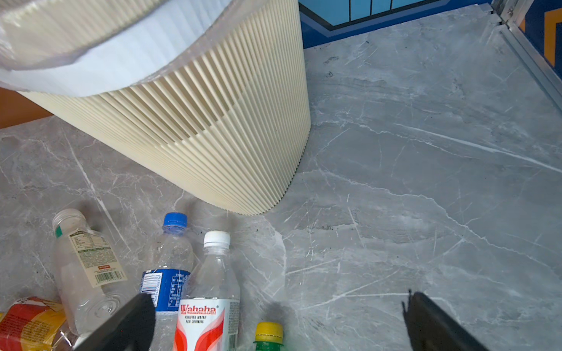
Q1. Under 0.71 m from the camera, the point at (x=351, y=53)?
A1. Yes

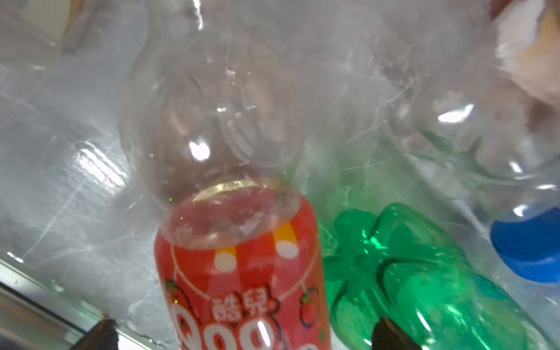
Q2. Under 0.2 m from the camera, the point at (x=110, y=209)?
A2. Yes

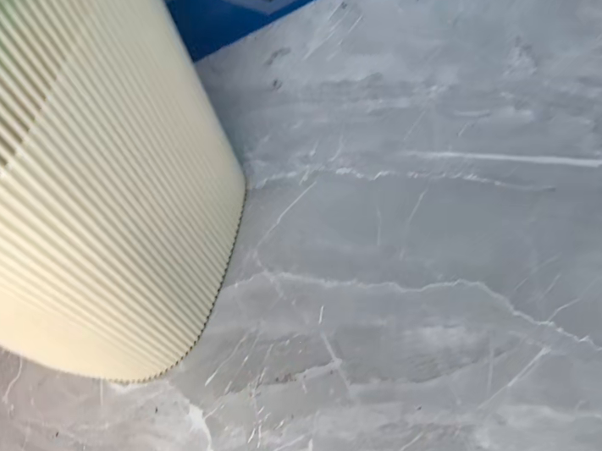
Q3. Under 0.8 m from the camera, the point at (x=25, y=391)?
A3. Yes

